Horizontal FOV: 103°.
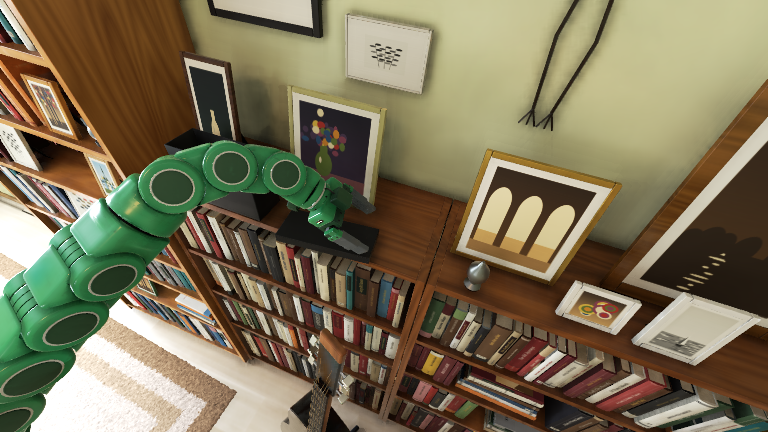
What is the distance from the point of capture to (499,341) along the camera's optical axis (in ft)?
2.403

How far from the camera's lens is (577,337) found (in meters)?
0.601

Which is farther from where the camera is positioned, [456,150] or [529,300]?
[456,150]

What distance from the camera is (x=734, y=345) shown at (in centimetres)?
61.4

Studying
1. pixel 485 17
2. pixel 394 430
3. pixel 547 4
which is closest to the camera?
pixel 547 4

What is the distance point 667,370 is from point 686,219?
282mm

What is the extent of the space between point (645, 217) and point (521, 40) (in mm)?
495

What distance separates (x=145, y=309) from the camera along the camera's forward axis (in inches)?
69.84

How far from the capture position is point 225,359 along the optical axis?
1686 mm

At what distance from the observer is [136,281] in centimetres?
46.5

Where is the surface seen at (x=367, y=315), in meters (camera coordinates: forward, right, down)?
(0.889, -0.048, 0.287)

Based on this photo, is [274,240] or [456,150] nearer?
[456,150]

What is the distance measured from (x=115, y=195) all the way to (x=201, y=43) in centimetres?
60.6

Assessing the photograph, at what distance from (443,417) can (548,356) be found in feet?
2.243

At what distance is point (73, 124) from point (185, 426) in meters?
1.425

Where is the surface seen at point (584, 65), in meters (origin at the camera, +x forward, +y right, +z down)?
(0.563, 0.367, -0.275)

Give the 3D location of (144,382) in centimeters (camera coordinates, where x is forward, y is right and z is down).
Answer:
(157.3, -122.4, 85.1)

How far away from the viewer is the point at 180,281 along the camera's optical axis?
124.0cm

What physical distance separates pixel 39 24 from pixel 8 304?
49.8 cm

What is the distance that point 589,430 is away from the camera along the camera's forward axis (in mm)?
855

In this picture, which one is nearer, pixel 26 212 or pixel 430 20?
pixel 430 20

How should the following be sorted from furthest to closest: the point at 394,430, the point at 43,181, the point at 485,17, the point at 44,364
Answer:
the point at 394,430
the point at 43,181
the point at 485,17
the point at 44,364

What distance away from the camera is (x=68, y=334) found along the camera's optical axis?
42.2 cm
